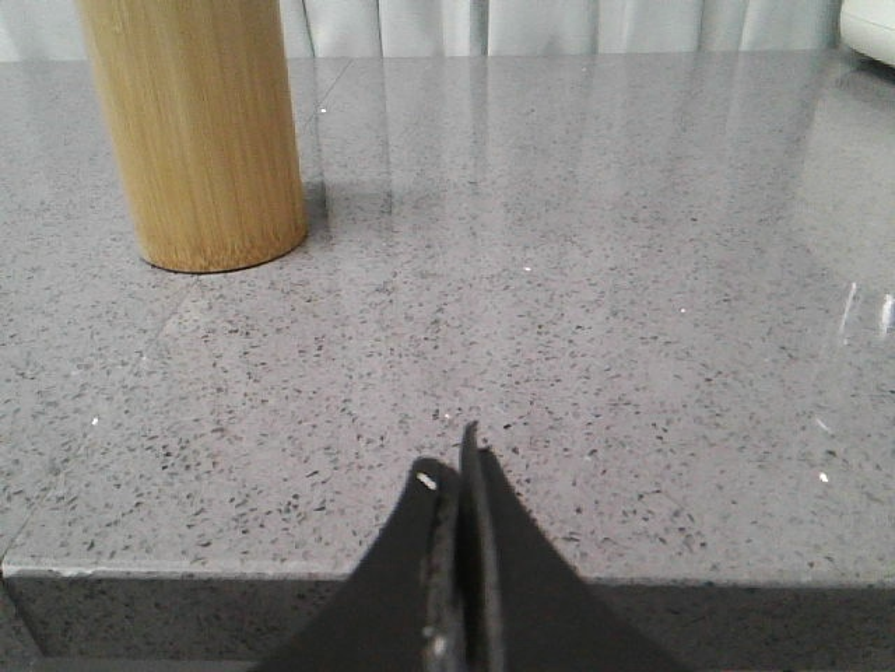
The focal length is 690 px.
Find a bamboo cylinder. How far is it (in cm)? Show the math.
Position in the image: (197, 126)
Edges: (110, 141), (292, 117)
Span in pixels = √((292 - 110)² + (141 - 117)²) = 184 px
True span ≈ 7.6 cm
Distance = focal length · true span / span in pixels = 690 · 7.6 / 184 = 28.5 cm
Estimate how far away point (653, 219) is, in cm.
35.5
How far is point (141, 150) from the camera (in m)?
0.29
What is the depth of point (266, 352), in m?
0.26
